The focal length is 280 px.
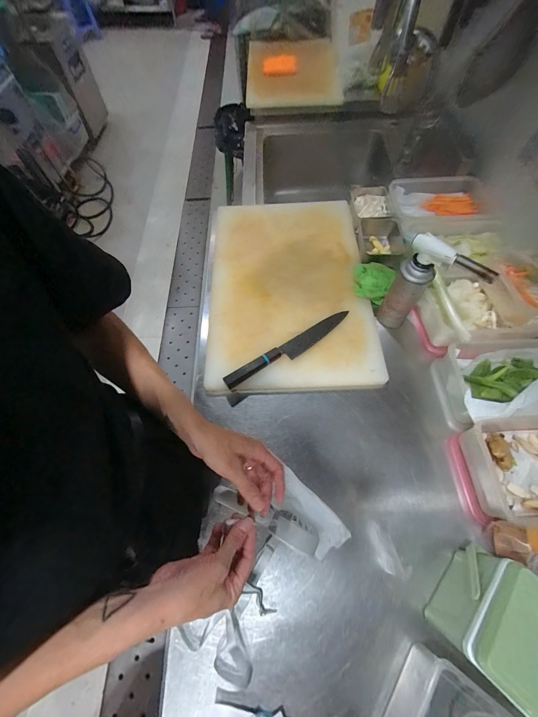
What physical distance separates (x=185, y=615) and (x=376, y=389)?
1.637 feet

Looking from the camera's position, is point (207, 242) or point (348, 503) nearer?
point (348, 503)

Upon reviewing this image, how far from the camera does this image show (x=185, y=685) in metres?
0.415

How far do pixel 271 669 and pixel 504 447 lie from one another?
0.523 meters

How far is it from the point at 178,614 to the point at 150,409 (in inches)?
9.40

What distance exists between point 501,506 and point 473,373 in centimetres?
25.6

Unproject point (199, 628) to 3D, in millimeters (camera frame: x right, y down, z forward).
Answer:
(-109, 426, 446)

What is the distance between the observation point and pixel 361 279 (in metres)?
0.674

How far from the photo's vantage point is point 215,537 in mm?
402

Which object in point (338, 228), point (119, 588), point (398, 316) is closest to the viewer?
point (119, 588)

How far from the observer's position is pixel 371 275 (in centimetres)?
66.3

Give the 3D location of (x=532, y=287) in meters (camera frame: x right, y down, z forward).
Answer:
(0.560, -0.150, 0.600)

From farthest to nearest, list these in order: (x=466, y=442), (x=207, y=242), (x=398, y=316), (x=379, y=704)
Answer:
(x=207, y=242) → (x=398, y=316) → (x=466, y=442) → (x=379, y=704)

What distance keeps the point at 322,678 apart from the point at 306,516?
8.60 inches

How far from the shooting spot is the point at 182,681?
1.367 ft

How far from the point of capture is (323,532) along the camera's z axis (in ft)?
1.514

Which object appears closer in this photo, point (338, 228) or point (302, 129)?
point (338, 228)

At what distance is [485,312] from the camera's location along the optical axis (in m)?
0.627

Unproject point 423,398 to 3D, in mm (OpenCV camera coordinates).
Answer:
(329, 86, 600)

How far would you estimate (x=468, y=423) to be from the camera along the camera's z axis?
0.561 metres

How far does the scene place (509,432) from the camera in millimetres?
551

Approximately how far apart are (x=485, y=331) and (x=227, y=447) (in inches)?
22.44

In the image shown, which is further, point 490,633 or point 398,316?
point 398,316
